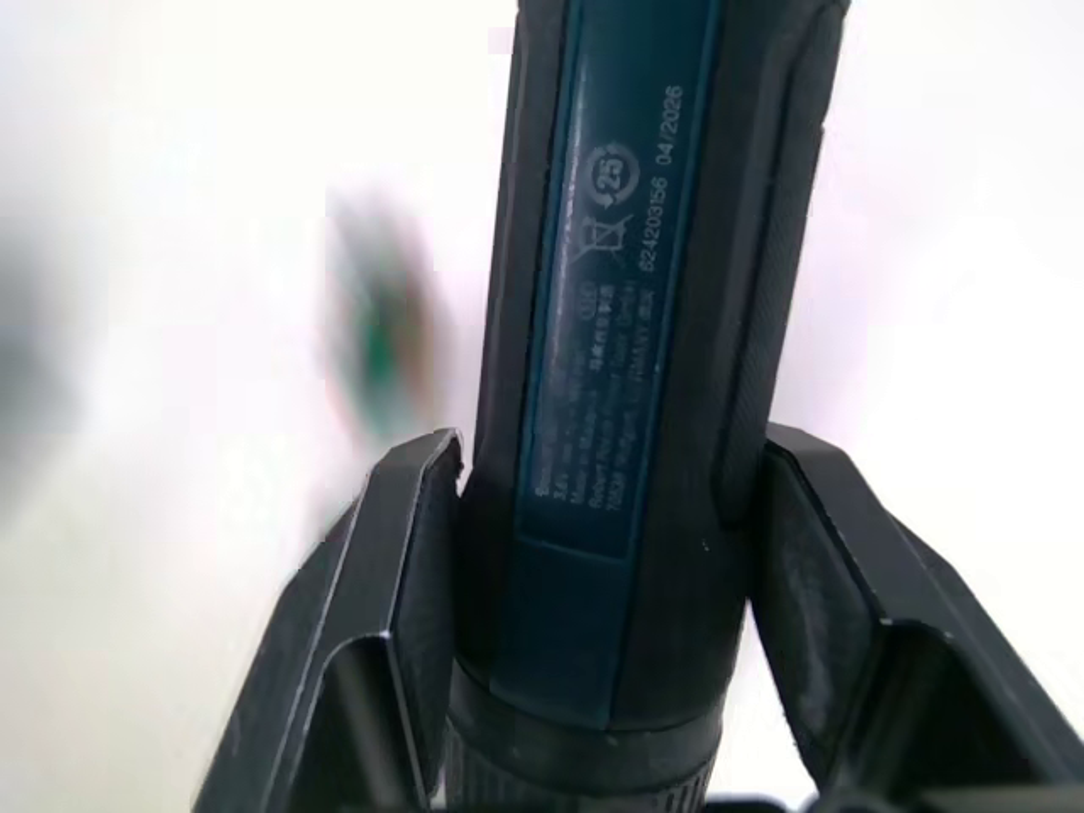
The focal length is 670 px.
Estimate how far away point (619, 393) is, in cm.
7.0
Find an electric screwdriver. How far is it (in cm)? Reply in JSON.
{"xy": [668, 117], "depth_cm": 6.4}
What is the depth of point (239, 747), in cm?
5.3
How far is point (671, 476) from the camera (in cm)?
7.1
